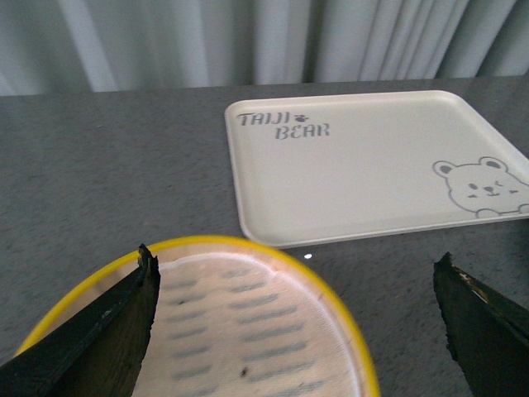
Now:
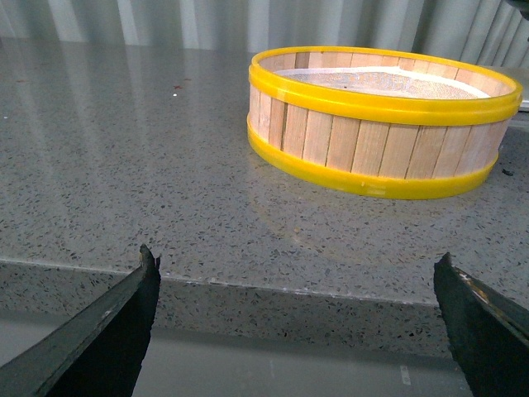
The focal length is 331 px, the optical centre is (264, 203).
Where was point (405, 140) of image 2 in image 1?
out of view
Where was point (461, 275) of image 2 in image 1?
on the gripper
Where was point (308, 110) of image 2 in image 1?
out of view
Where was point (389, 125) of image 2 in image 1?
out of view
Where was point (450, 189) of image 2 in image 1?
out of view
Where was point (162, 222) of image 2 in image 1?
out of view
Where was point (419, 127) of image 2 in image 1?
out of view
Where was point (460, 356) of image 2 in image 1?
on the gripper
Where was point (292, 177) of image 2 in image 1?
out of view
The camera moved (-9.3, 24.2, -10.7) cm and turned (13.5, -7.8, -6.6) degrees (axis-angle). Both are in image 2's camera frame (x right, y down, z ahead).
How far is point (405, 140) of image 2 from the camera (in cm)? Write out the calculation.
Match in image 1: out of view, so can't triangulate
Depth ≈ 20.1 cm
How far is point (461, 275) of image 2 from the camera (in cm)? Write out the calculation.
Match in image 1: it moves with the camera, so can't triangulate
Depth ≈ 8.9 cm
